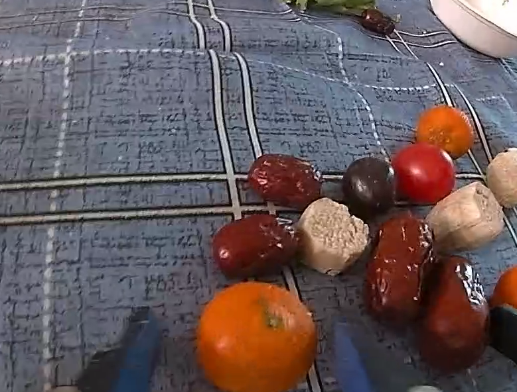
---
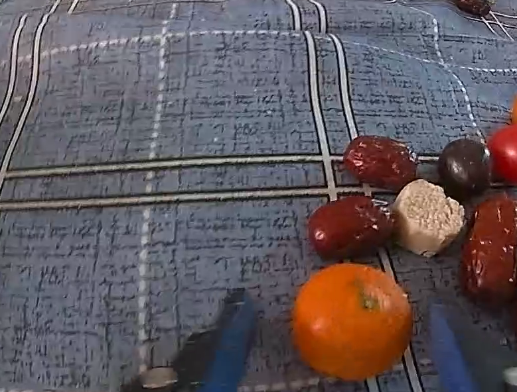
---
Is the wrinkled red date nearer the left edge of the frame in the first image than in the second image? yes
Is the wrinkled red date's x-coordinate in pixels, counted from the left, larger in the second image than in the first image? yes
